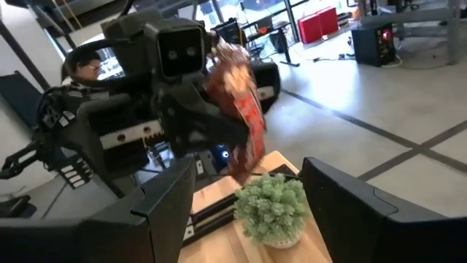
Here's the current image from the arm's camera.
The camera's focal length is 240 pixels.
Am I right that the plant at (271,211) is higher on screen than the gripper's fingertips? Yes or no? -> no
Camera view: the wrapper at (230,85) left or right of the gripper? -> left
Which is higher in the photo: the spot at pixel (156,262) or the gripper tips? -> the gripper tips
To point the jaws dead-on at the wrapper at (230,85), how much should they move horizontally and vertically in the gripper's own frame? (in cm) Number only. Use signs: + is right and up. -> [-1.2, 3.2]
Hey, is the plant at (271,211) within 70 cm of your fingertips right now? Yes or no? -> yes
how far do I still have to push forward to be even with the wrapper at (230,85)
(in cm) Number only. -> 4.1
